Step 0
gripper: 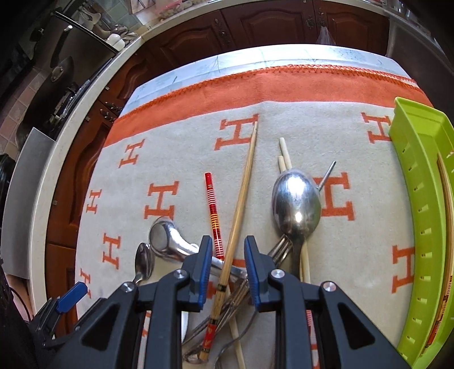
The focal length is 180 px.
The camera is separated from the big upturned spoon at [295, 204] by 123 mm.
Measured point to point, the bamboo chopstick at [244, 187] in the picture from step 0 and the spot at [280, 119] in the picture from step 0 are 89 mm apart.
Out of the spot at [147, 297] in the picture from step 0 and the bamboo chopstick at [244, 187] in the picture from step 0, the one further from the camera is the bamboo chopstick at [244, 187] in the picture from step 0.
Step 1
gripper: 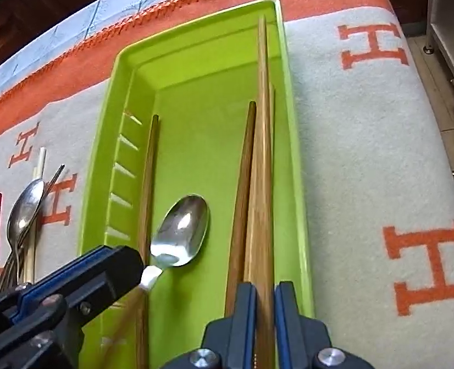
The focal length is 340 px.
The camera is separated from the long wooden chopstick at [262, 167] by 148 mm.
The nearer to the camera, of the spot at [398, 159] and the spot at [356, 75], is the spot at [398, 159].
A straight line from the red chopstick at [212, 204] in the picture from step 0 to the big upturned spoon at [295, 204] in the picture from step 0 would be 74 mm long.
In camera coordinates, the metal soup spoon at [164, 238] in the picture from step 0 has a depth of 143 mm.
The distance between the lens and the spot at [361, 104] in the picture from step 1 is 183 mm.
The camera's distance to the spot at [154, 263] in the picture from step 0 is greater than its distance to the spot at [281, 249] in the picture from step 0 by 42 mm.
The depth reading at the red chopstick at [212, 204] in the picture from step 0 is 160 mm.
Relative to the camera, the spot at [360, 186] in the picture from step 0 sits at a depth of 123 mm.
